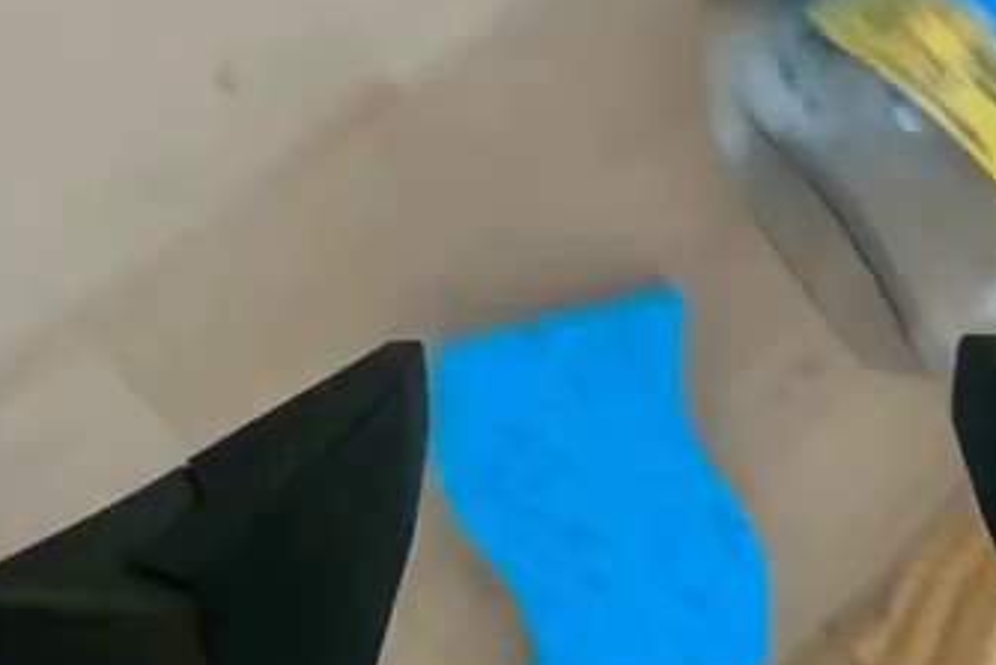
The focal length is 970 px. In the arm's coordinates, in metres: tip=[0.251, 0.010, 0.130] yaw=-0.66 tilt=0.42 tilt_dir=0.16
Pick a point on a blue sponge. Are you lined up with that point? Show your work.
Blue sponge: at (603, 505)
Where the gripper would land: (469, 248)
Error right in the image: about 0.032 m
Error up in the image: about -0.067 m
Image right, in the arm's axes = (cos(yaw), sin(yaw)) = (cos(-0.66), sin(-0.66)) = (0.790, -0.613)
Image up, in the arm's axes = (-sin(yaw), cos(yaw)) = (0.613, 0.790)
Move = error right * image right + error up * image up = 0.032 * (0.790, -0.613) + (-0.067) * (0.613, 0.790) = (-0.016, -0.073) m
New position = tip + move = (0.251, 0.010) + (-0.016, -0.073) = (0.235, -0.063) m
Distance to move = sqrt((-0.016)^2 + (-0.073)^2) = 0.075 m
Lined up (within 0.02 m)? 0.075 >= 0.02, so no
